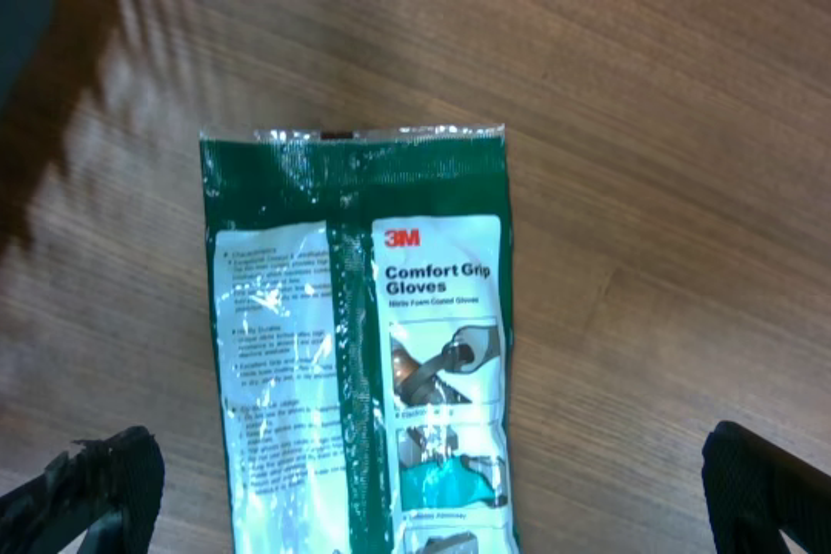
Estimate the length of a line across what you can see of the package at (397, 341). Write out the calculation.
True size ≈ 13.5 cm
Opposite edges: (215, 346), (512, 338)
Size in the image = √((512 - 215)² + (346 - 338)²) = 297 px
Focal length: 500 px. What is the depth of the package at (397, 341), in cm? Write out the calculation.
Distance = focal length × true size / size in the image = 500 × 13.5 / 297 = 22.7 cm
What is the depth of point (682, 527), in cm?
25.8
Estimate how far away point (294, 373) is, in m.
0.22
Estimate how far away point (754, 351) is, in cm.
26.9
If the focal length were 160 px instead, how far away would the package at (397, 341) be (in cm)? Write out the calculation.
Distance = focal length × true size / size in the image = 160 × 13.5 / 297 = 7.3 cm
